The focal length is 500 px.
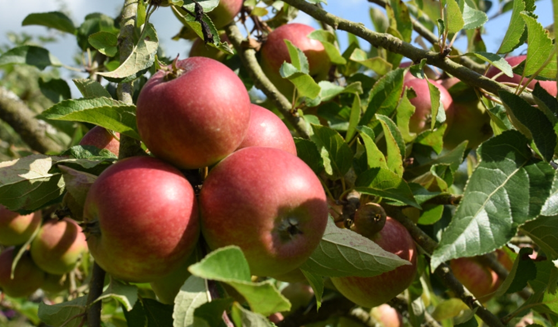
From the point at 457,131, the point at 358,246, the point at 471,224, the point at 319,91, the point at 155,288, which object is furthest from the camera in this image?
the point at 457,131

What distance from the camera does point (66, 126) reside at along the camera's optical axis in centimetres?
205

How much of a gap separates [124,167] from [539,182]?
0.64 m

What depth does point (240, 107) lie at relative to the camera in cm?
81

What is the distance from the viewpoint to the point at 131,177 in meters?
0.73

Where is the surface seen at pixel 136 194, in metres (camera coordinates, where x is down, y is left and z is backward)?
(0.04, 0.20, -0.72)

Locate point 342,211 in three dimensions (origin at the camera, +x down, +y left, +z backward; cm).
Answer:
(12, -15, -119)

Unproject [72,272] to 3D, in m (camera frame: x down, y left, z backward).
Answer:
(0.47, 0.89, -2.16)

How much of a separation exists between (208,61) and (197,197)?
0.23m

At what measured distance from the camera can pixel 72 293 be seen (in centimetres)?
208

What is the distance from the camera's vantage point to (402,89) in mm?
1363

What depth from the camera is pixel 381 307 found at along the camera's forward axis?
220 cm

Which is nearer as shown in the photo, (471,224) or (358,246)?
(471,224)

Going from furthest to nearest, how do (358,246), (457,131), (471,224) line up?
(457,131) → (358,246) → (471,224)

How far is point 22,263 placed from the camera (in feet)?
6.97

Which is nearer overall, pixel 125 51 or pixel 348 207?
pixel 125 51

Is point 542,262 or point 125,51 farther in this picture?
point 542,262

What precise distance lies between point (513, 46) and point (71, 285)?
196cm

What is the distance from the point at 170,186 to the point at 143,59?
27cm

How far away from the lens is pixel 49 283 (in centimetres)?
219

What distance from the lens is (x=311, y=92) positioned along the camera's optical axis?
4.39 feet

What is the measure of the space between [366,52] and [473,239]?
1496mm

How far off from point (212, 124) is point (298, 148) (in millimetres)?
376
